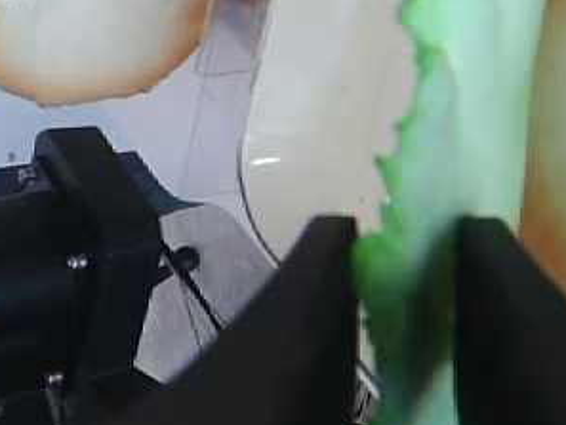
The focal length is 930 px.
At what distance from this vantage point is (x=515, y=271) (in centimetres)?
10.0

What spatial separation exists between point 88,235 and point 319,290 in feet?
1.23

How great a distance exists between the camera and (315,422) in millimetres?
85

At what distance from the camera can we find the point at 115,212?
1.502 feet

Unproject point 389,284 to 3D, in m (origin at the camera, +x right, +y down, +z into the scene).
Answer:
(0.013, 0.009, 0.115)

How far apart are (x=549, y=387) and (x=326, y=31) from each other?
0.712ft

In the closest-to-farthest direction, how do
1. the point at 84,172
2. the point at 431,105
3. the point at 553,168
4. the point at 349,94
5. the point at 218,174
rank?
the point at 431,105, the point at 553,168, the point at 349,94, the point at 218,174, the point at 84,172

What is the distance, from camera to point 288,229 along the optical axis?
29.8 centimetres

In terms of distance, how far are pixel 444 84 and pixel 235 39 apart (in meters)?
0.22

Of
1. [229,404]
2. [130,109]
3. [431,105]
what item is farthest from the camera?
[130,109]

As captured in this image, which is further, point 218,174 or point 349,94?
point 218,174

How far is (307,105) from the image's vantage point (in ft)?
0.97

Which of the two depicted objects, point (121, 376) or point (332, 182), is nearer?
point (332, 182)

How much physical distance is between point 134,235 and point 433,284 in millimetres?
346

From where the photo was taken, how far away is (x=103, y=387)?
0.49 m

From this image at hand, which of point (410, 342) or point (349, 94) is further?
point (349, 94)

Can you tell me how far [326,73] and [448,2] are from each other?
0.18m

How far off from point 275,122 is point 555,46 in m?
0.12

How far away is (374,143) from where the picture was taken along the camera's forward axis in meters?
0.28

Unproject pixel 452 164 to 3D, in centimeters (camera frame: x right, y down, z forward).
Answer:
(2.1, -0.6, 11.7)

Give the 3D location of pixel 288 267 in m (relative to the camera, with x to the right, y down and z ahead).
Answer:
(0.001, 0.006, 0.104)

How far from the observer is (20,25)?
297 millimetres

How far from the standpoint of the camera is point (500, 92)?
122 millimetres
